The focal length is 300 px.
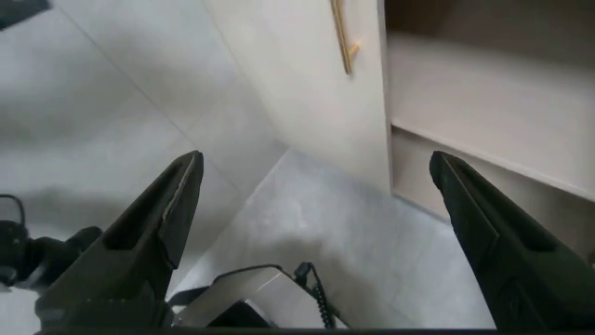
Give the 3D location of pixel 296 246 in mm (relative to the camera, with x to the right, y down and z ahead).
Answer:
(0, 244, 943)

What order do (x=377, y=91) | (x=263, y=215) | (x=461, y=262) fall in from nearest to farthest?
(x=377, y=91)
(x=461, y=262)
(x=263, y=215)

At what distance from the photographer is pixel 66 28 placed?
49.8 cm

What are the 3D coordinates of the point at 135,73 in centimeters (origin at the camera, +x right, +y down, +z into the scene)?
(-32.4, -18.8, 61.2)

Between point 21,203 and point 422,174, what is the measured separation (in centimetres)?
87.8

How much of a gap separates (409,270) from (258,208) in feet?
1.671

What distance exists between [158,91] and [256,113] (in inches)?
12.06

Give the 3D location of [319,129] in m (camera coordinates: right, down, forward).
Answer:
(0.058, -0.093, 0.758)

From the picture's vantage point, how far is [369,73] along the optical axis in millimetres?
473

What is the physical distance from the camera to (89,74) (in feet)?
1.823

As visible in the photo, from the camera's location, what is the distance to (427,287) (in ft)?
2.558

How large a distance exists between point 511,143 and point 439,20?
1.135 feet

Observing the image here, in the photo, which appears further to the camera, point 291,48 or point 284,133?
point 284,133

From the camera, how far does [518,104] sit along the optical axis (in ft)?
1.683

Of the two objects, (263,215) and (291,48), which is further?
(263,215)

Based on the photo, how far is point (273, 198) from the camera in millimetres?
1048

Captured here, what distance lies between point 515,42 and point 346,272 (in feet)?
2.191

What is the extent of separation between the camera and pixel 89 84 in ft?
1.848

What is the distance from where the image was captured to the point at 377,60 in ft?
1.443

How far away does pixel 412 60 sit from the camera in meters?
0.635

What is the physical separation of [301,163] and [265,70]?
457 millimetres

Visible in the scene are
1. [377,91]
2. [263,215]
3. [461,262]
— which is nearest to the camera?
[377,91]
